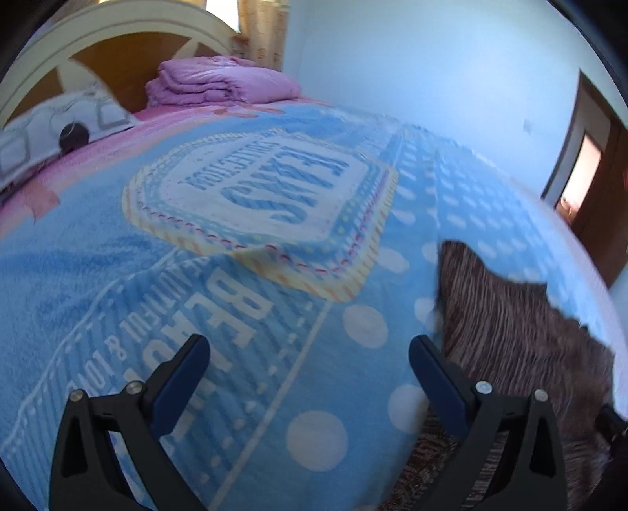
proximity winner the point at (391, 265) vs the point at (444, 238) ... point at (391, 265)
proximity winner the point at (325, 70) vs the point at (360, 287) ... point at (360, 287)
proximity winner the point at (305, 255) vs the point at (273, 472) ... point at (273, 472)
estimated 3D distance, the point at (305, 255) to the point at (360, 287) (m) ... 0.045
depth of the point at (452, 418) (m) ... 0.058
distance from the point at (444, 238) to the point at (391, 265) (m) ... 0.099
measured distance the point at (325, 70) to the point at (452, 418) (m) ... 2.325
